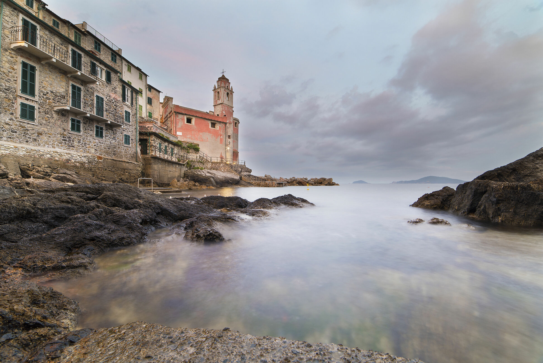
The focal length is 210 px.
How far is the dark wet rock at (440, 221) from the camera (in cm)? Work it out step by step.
Opposite edges: (428, 222), (450, 223)
Actual size: about 48.9 cm
Apparent size = sqrt((450 - 428)^2 + (223 - 222)^2) = 22 px
Depth = focal length * actual size / apparent size = 210 * 48.9 / 22 = 466.8 cm
